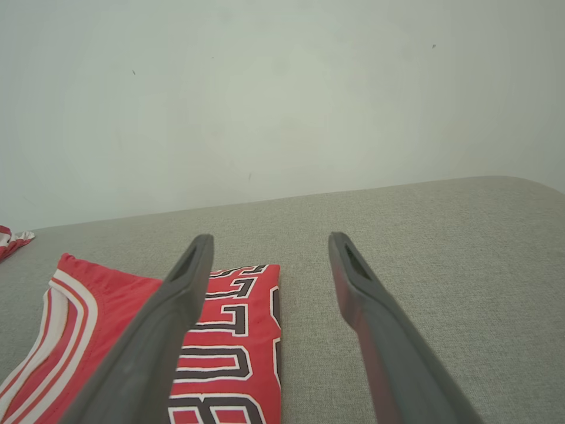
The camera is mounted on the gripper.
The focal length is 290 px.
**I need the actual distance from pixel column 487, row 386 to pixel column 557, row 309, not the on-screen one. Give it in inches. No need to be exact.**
4in.

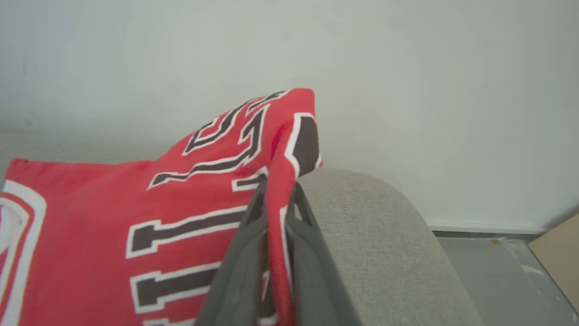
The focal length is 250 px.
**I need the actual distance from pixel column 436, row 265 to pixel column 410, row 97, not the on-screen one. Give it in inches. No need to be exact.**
10in.

